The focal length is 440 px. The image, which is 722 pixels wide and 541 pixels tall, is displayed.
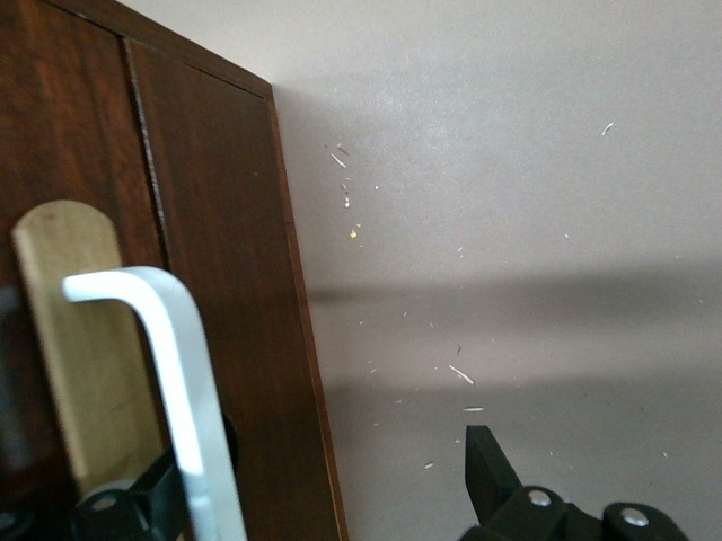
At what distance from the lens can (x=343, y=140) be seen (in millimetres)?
252

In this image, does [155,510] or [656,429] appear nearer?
[155,510]

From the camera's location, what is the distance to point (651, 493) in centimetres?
23.7

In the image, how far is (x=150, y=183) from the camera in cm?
15.6

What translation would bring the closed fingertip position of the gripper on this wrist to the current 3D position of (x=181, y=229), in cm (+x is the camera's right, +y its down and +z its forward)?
(-6.1, -8.0, 0.6)

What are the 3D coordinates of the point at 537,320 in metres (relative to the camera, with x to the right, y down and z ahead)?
(0.095, 0.025, 0.239)

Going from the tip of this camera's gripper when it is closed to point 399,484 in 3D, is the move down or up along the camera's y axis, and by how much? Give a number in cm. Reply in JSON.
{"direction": "down", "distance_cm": 7.1}

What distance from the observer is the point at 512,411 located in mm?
251

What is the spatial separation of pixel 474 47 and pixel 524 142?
55mm

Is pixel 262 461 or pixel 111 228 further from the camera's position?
pixel 262 461

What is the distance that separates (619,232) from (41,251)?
0.240m

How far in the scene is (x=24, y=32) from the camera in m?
0.118

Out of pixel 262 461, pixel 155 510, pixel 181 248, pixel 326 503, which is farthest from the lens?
pixel 326 503

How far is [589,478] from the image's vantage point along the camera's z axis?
245 mm

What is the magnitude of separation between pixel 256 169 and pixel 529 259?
154 mm

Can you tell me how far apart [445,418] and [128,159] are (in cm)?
21.4

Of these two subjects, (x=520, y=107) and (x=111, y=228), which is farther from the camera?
(x=520, y=107)

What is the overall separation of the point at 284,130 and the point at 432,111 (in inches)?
3.46

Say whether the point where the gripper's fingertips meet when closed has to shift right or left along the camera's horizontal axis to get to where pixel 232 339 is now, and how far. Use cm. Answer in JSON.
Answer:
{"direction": "left", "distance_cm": 4.9}

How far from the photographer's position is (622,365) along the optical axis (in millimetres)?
230

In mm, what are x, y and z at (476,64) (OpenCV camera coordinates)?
(58, -110, 226)

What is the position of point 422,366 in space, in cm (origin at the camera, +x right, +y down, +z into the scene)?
(3.5, 5.5, 26.1)

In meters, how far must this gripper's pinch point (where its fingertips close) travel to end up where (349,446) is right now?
0.130

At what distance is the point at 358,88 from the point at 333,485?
245 millimetres

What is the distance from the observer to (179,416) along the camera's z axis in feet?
0.376

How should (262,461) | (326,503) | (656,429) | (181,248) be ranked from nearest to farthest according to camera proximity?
(181,248)
(262,461)
(656,429)
(326,503)

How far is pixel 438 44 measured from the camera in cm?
23.0
